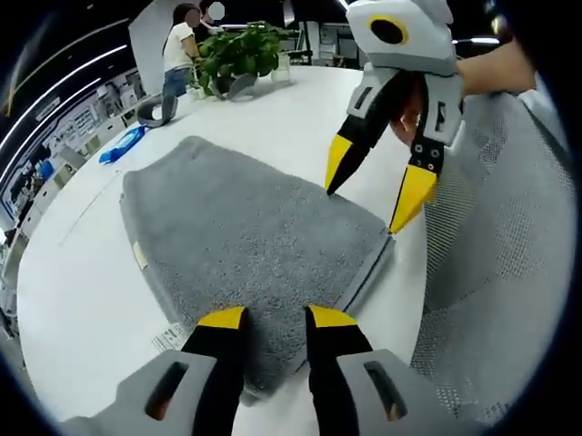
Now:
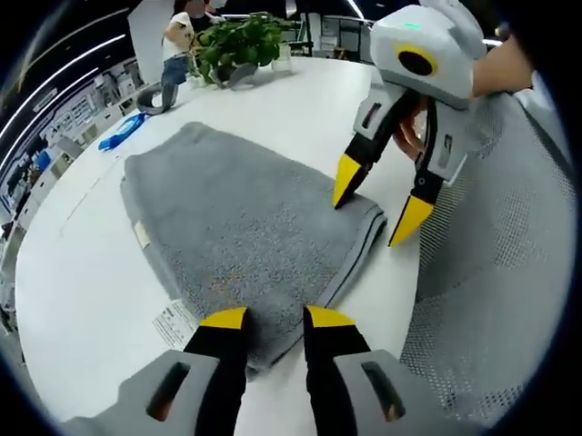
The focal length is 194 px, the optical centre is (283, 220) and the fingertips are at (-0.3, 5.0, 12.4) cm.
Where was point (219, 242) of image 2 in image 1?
[218, 265]
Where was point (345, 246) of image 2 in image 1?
[349, 270]
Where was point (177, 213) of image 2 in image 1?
[176, 231]
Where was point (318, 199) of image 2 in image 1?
[321, 217]
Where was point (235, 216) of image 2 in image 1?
[235, 237]
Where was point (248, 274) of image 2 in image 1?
[247, 302]
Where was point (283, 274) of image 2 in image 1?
[284, 301]
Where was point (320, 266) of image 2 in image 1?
[323, 292]
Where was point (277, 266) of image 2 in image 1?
[278, 293]
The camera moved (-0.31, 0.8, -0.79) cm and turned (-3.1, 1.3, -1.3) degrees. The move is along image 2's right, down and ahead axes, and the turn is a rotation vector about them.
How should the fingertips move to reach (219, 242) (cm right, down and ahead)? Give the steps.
In image 1: (218, 265)
Lens distortion: small
With the camera's turn undone = (218, 265) rotated by (3.1, -1.3, 1.3) degrees = (213, 253)
Disparity in y = 253 − 242 = 11 px
Pixels from centre = 253 − 220 = 33 px
Depth = (focal length × move down − pixels from centre × move ahead) / disparity = (194 × 0.8 − 33 × (-0.79)) / 11 = (155.2 − (-26.07)) / 11 = 181.27 / 11 = 16.5 cm
Right of the camera ≈ -5.6 cm
Down from the camera ≈ 1.9 cm
From the fingertips = (right, down, depth) − fingertips = (-5.6, 1.9, 16.5) − (-0.3, 5.0, 12.4) = (-5.3, -3.1, 4.1) cm
Between the fingers? no
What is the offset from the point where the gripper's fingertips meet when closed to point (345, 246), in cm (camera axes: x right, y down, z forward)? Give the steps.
In image 1: (349, 270)
Lens distortion: too large to triangulate
Depth ≈ 15.3 cm
Right of the camera ≈ 5.1 cm
Down from the camera ≈ 2.1 cm
From the fingertips = (right, down, depth) − fingertips = (5.1, 2.1, 15.3) − (-0.3, 5.0, 12.4) = (5.4, -2.9, 2.9) cm
Between the fingers? no
